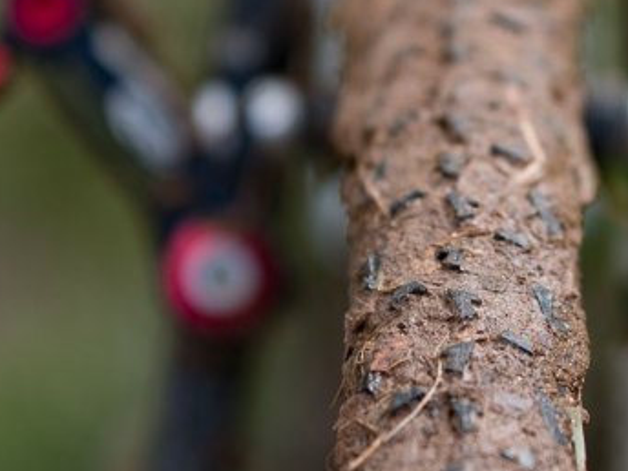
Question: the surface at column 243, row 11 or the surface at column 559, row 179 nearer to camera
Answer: the surface at column 559, row 179

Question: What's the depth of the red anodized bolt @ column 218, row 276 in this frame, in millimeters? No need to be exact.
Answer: about 394 millimetres

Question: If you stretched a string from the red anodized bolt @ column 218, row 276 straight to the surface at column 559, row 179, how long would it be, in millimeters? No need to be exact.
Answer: about 89 millimetres

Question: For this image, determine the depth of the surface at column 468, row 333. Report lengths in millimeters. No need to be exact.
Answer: about 297 millimetres

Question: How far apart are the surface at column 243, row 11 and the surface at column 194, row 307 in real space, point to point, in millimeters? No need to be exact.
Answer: about 50 millimetres

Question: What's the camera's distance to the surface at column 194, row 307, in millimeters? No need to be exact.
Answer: about 395 millimetres

